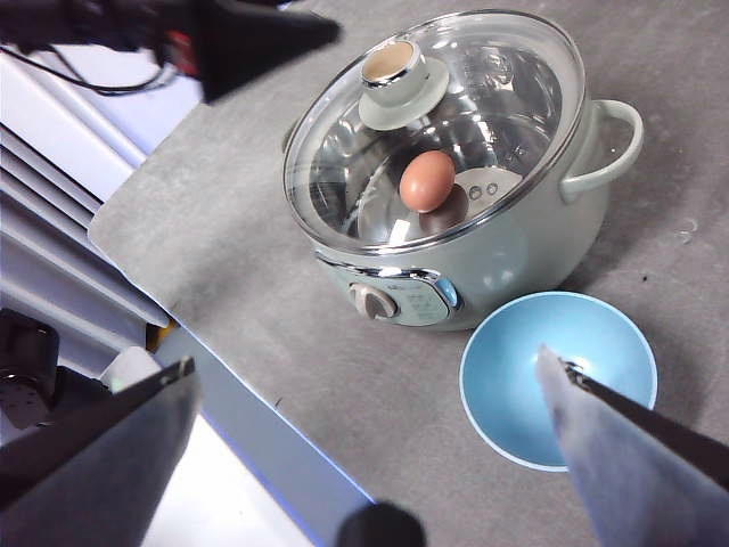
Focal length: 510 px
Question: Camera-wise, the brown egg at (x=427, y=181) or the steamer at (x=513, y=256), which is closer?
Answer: steamer

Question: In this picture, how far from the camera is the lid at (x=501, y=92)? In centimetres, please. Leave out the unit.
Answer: 42.4

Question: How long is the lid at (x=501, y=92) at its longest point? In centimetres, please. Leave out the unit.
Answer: 23.4

